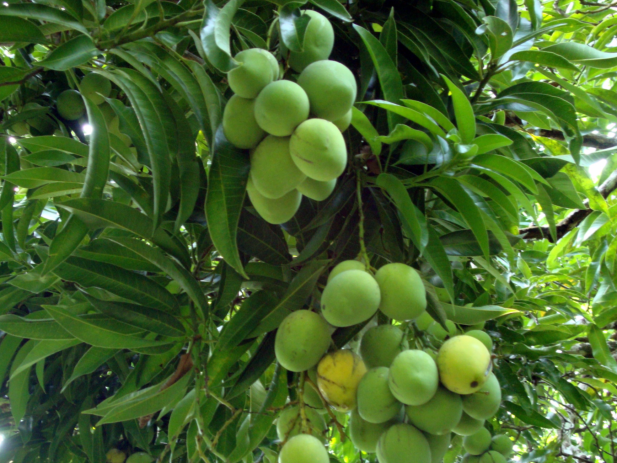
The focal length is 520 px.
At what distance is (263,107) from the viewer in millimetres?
715

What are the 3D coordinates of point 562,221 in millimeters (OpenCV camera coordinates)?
(1059, -40, 2199)

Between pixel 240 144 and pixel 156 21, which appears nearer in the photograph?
pixel 240 144

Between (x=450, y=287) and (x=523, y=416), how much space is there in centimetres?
75

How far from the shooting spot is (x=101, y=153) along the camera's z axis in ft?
2.80

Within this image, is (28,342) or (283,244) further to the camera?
(28,342)

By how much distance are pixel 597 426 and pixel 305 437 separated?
8.98ft

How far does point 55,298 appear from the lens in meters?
1.60

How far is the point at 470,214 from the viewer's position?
900 millimetres

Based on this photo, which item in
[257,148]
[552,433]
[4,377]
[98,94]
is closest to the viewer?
[257,148]

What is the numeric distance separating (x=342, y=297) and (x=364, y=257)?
136 mm

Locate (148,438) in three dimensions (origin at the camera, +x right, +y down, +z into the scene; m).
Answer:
(-0.48, 0.62, 1.54)

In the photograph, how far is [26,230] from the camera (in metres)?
1.42

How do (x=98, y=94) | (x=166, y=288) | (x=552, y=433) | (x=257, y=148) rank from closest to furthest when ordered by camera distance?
(x=257, y=148)
(x=98, y=94)
(x=166, y=288)
(x=552, y=433)

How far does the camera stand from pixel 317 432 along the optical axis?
1018 millimetres

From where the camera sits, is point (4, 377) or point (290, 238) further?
point (4, 377)

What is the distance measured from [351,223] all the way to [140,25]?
543mm

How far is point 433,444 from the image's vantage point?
909mm

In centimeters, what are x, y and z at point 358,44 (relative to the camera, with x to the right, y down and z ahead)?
(10, -38, 106)

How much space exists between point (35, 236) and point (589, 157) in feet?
6.61

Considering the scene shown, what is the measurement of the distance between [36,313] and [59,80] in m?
0.61

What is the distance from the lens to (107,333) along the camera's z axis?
0.98 m

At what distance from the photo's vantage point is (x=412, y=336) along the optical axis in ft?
3.33
